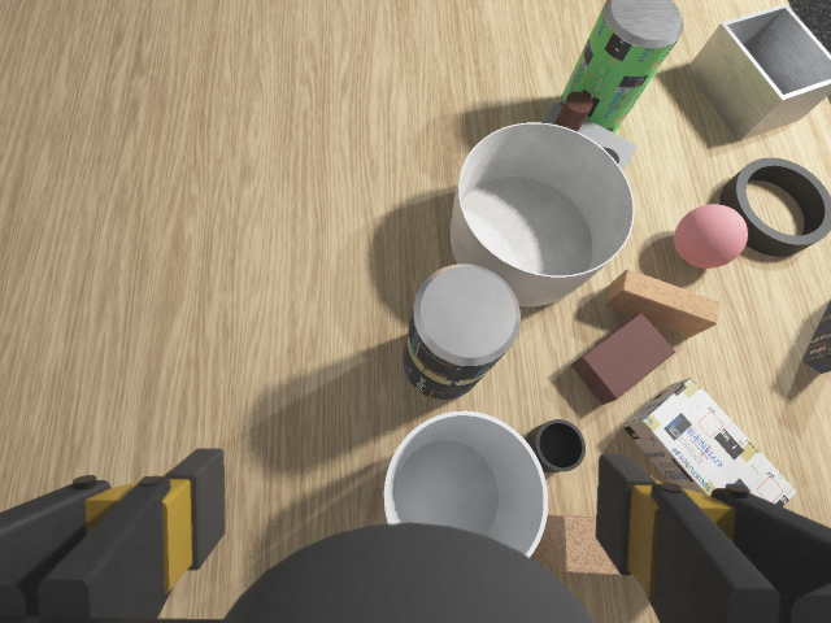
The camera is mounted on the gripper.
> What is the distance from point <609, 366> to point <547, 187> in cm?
18.2
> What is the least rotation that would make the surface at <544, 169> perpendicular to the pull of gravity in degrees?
85
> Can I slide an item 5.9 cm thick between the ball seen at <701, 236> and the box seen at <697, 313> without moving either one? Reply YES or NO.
NO
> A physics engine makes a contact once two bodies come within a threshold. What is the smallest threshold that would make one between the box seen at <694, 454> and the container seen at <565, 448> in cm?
4.8
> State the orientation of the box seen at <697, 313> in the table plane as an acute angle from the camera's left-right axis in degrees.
20
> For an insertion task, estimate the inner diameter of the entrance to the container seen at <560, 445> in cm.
3.2
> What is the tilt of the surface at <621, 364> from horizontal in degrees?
0
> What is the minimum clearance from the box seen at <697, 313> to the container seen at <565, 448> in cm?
11.9
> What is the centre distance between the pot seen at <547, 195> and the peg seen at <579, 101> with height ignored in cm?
10.9
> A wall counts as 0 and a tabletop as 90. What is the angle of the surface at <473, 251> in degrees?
2
